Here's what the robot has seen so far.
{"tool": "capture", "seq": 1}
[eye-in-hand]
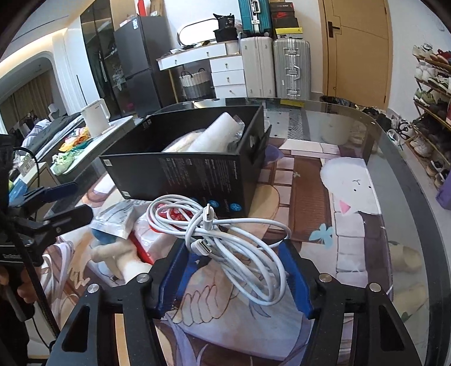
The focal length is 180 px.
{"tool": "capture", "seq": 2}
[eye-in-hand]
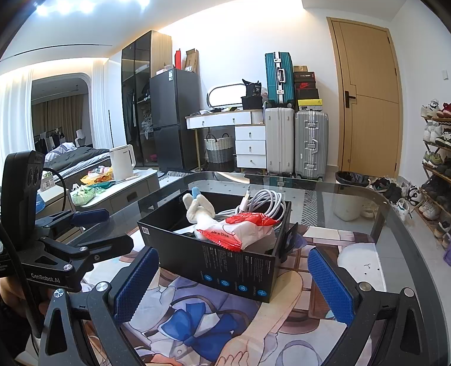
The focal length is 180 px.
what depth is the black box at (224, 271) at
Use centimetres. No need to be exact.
Roughly 18cm
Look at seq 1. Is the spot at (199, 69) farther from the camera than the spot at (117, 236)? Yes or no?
Yes
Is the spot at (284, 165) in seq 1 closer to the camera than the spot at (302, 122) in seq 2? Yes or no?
Yes
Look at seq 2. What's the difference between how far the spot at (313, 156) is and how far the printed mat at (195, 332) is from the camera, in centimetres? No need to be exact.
Roughly 161cm
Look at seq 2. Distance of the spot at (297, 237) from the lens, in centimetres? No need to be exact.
Roughly 28cm
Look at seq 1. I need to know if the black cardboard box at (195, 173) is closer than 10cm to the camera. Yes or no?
No
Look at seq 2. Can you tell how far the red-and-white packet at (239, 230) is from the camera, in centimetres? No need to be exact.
Roughly 17cm
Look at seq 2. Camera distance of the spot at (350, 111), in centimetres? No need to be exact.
Roughly 174cm
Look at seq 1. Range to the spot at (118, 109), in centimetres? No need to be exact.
Roughly 252cm
